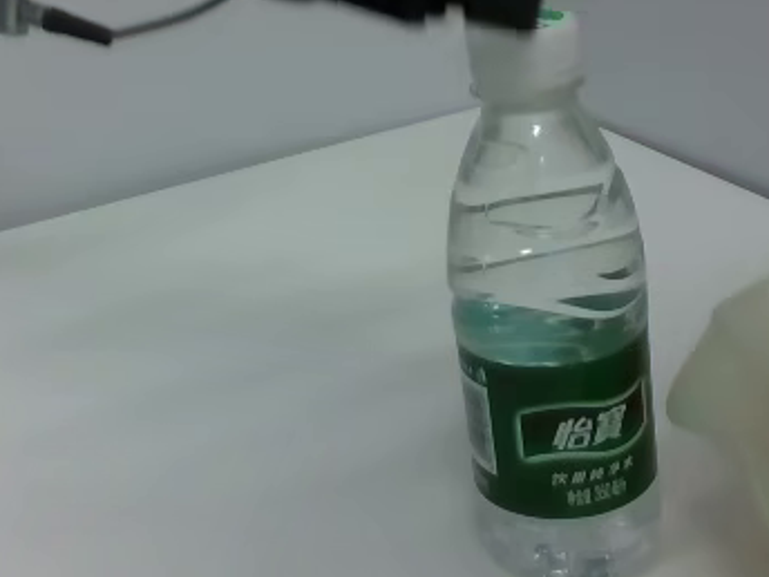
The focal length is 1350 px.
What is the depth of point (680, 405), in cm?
41.7
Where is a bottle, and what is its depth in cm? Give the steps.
Position in the image: (544, 233)
Opposite edges: (454, 307), (643, 291)
Size in the image = √((643 - 454)² + (307 - 291)²) = 190 px
Physical size ≈ 5.5 cm
Depth = focal length × physical size / size in the image = 1350 × 5.5 / 190 = 39.1 cm
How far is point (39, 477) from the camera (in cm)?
54.4
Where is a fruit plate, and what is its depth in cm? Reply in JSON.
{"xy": [756, 388], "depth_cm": 44.7}
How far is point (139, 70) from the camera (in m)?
0.832
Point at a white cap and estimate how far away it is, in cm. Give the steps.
Position in the image: (519, 65)
Opposite edges: (470, 65), (578, 47)
Size in the image = √((578 - 470)² + (65 - 47)²) = 109 px
Physical size ≈ 3.0 cm
Depth = focal length × physical size / size in the image = 1350 × 3.0 / 109 = 37.2 cm
